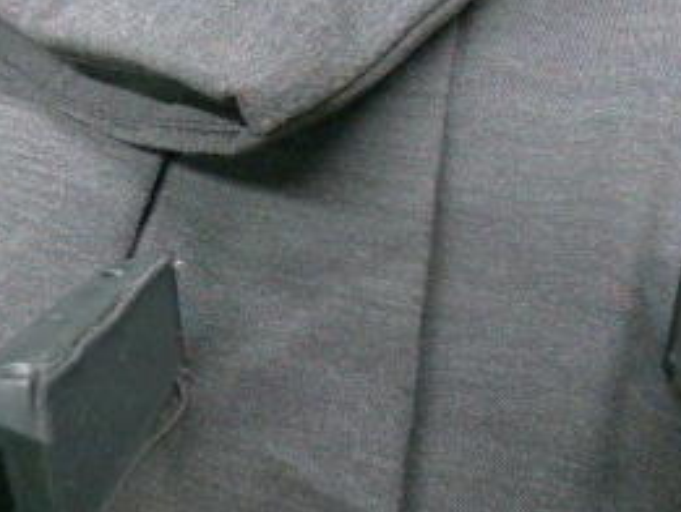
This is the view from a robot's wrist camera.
Question: Estimate how far from the lens the point at (262,390) is. [mm] A rough figure will do.
Answer: 95 mm

Question: How far from the camera would you say the point at (390,225) is? [mm] A rough figure will do.
Answer: 106 mm

Question: Find the distance between the point at (233,367) and the camera. [mm] A rough figure will do.
Answer: 97 mm

